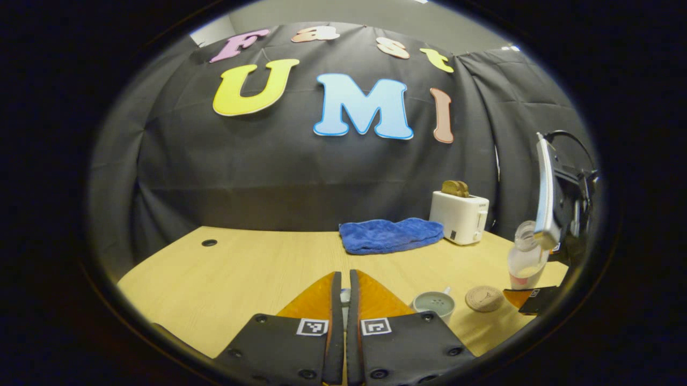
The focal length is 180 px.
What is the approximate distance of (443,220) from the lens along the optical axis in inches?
20.31

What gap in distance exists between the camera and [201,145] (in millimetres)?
438

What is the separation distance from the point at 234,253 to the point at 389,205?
0.544 meters

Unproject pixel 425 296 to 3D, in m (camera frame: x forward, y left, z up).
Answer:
(0.178, -0.113, -0.147)

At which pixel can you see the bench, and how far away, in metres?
[242, 268], 0.315 metres

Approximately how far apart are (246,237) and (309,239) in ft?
0.710

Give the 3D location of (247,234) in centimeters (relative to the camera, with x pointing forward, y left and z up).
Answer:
(52.0, 33.0, -13.4)

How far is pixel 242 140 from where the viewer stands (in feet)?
1.573

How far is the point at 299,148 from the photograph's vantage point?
1.726 ft

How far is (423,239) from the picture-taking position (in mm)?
470

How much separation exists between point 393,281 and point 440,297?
14.4 cm

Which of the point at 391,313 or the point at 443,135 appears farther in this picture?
the point at 443,135

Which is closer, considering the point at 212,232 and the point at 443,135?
the point at 212,232

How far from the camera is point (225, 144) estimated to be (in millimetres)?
466

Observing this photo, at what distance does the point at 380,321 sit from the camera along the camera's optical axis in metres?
0.064

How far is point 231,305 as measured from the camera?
0.188 metres

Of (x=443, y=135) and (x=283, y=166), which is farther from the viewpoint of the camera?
(x=443, y=135)

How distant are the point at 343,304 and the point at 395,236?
0.435 meters
